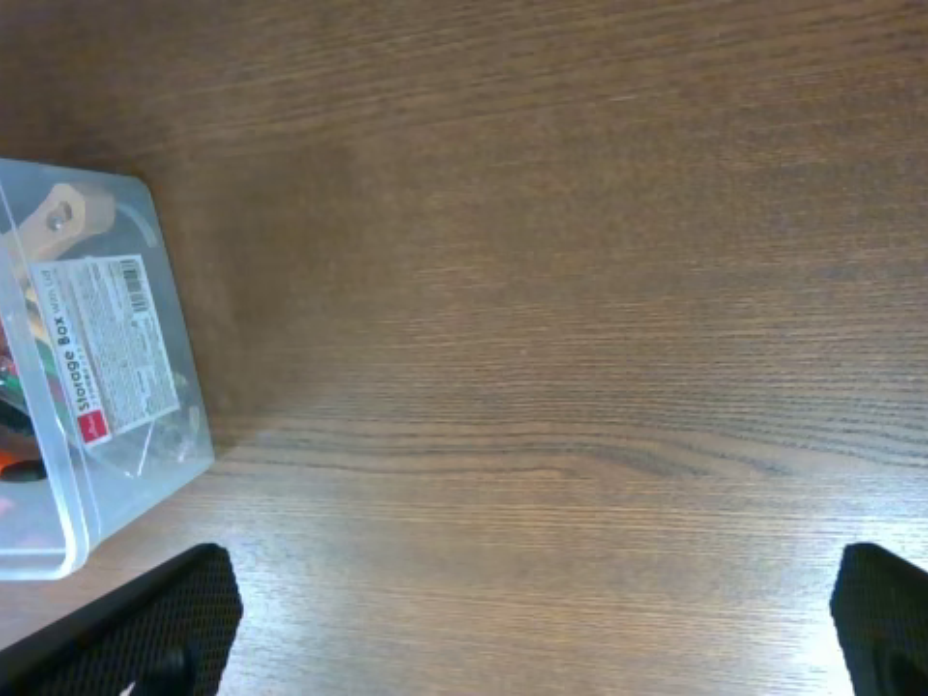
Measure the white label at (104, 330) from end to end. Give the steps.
Actual size ≈ 8.0 cm
Edges: (84, 259), (133, 428)
Size in the image = √((133 - 84)² + (428 - 259)²) = 176 px
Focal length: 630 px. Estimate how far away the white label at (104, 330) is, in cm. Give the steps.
Distance from the camera = focal length · actual size / size in the image = 630 · 8.0 / 176 = 28.6 cm
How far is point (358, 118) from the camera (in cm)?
29.4
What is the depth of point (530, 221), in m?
0.286
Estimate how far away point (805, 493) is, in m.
0.283
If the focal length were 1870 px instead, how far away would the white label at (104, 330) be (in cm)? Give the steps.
Distance from the camera = focal length · actual size / size in the image = 1870 · 8.0 / 176 = 85.0 cm
